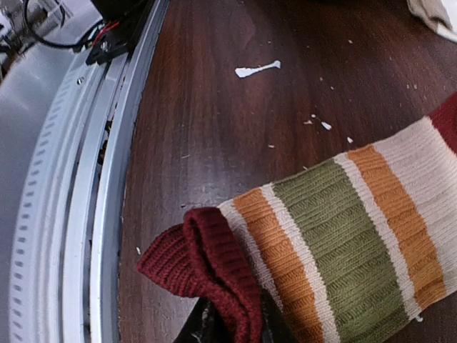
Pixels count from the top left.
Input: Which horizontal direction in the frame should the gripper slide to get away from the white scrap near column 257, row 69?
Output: left
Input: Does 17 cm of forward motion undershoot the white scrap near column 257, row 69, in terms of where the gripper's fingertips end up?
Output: no
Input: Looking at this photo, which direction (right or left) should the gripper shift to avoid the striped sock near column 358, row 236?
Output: left
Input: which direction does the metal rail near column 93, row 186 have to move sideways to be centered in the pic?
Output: right
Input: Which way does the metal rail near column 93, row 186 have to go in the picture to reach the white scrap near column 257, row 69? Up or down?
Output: up
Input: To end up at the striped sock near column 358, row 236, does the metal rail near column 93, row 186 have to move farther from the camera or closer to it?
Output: closer
